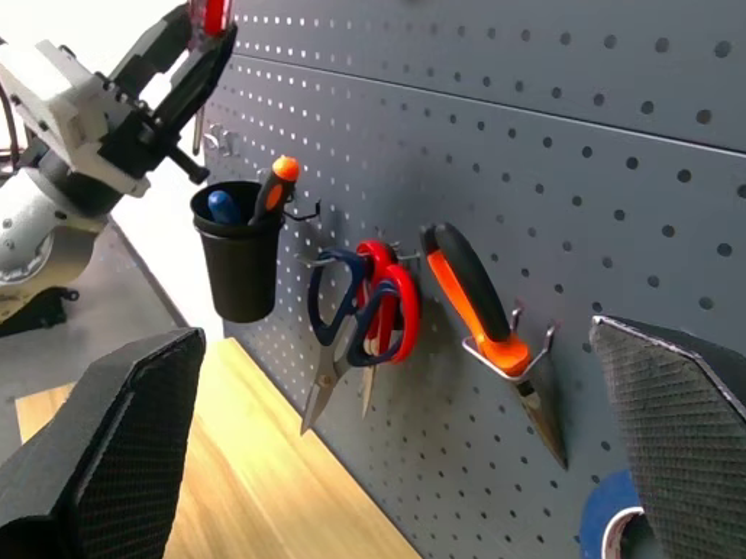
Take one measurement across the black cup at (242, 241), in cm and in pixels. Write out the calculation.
Real span ~ 12.6 cm
Endpoints: (228, 182), (262, 317)
Span in pixels = sqrt((262 - 228)**2 + (317 - 182)**2) = 139 px
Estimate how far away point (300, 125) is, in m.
0.509
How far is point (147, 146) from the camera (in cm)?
33.8
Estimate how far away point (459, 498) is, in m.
0.445
